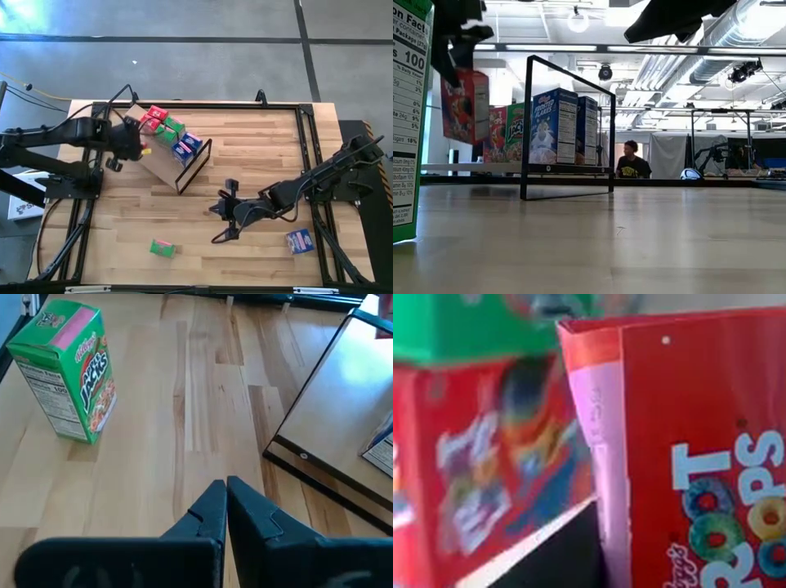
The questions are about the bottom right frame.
Prompt: the point at [670, 391] or the point at [570, 500] nearer to camera
Response: The point at [670, 391]

Prompt: Compute the norm of the vector from the red box at [711, 532] to the point at [670, 391]. Report lengths in mm. No need to be exact.
Response: Around 20 mm

Prompt: Range to the red box at [711, 532] in mm? No need to be exact.
Response: Around 77 mm

Prompt: Is it the case that the point at [624, 337] lies farther from the camera than the point at [635, 298]? Write 1 for yes and 0 for no.
Response: 0

Prompt: Let me check the distance from the point at [624, 337] to the point at [570, 500]. Report lengths in mm. No need to be exact.
Response: Around 162 mm

